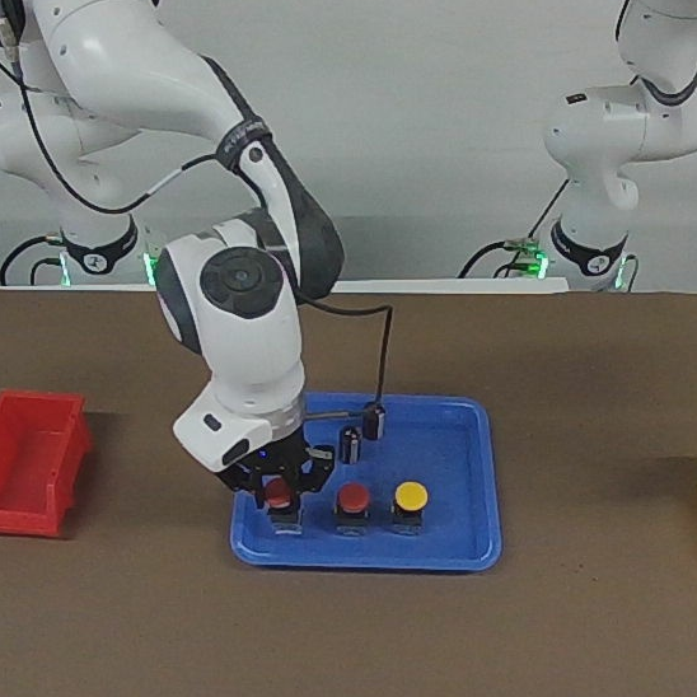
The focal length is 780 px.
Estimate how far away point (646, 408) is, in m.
1.112
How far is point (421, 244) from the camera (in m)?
1.985
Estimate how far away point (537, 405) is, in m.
1.117
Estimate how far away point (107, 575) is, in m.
0.954
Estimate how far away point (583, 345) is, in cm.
117.9
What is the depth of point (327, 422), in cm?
109.7
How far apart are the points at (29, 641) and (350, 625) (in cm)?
37.2
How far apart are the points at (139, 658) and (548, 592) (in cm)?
49.2
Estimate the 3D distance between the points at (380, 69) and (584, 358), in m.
0.827
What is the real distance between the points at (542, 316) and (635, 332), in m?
0.142
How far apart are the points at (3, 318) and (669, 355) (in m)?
1.014
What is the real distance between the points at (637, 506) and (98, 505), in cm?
70.2
